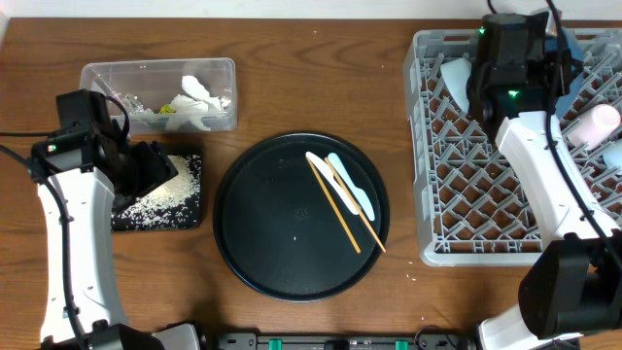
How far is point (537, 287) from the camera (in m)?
0.467
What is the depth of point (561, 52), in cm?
62.6
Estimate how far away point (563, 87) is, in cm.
63.2
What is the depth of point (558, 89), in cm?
64.0
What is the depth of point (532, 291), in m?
0.480
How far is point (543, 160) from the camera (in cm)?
50.0
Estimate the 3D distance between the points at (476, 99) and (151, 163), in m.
0.475
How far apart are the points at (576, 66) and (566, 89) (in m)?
0.096
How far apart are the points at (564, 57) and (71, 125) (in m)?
0.668
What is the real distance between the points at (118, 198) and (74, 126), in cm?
14.9
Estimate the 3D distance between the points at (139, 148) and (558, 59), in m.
0.624
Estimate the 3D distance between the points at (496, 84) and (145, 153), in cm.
51.4
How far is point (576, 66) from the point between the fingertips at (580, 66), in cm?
1.6
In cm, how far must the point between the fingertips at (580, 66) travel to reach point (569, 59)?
9.4
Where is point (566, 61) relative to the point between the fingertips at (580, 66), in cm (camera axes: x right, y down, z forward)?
-6.8, 1.2, -7.8
